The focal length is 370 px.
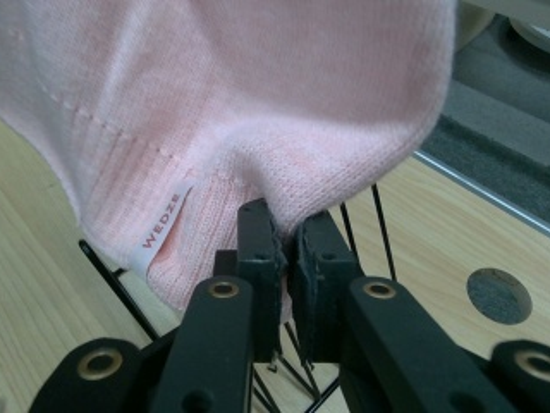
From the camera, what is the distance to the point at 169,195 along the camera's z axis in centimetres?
13.4

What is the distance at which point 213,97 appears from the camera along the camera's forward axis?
12.8cm

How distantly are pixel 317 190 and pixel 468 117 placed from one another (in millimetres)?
1410

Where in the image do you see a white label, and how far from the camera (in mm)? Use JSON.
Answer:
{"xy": [164, 226], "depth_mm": 135}

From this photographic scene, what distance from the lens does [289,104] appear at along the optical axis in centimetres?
11.5

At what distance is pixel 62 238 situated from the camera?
34.3cm

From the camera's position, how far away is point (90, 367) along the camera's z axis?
0.177 ft

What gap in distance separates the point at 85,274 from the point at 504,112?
56.62 inches

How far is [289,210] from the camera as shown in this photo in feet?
0.318

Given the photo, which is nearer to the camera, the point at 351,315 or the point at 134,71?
the point at 351,315

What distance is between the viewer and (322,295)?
0.076 m

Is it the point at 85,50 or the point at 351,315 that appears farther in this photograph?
the point at 85,50

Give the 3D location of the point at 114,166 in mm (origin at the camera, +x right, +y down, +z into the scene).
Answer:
(-58, -15, 131)

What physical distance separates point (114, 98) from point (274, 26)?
57 mm

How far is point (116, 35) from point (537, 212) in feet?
4.123

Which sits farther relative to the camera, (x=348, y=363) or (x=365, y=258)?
(x=365, y=258)

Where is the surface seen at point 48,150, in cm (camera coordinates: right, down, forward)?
(-9.4, -2.3, 14.8)

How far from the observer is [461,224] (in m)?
0.362
